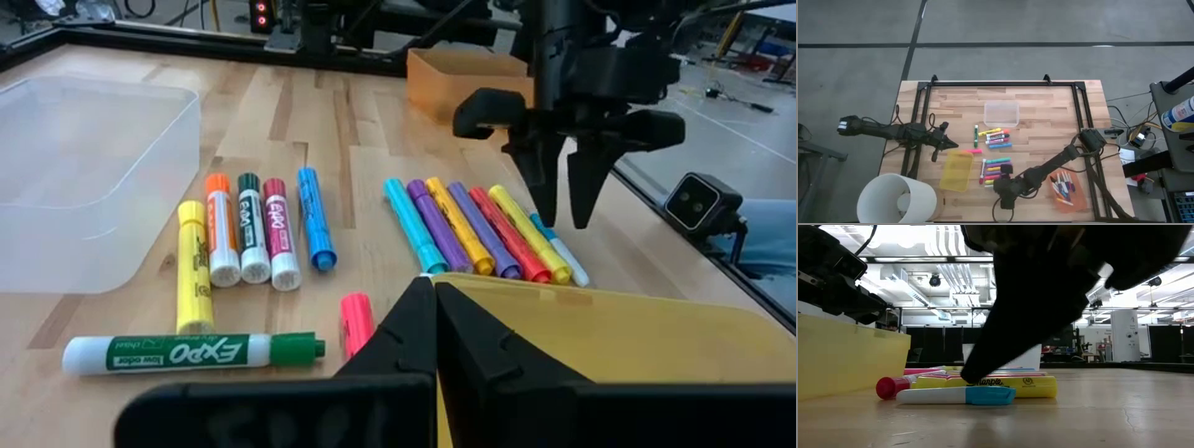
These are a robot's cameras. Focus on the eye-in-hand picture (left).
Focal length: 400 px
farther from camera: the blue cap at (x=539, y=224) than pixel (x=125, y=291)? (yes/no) yes
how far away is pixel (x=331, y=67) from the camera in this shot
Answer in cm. 69.7 cm
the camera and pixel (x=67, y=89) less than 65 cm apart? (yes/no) yes
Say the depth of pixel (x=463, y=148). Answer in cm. 50.3 cm
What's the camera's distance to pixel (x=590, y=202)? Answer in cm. 31.9 cm
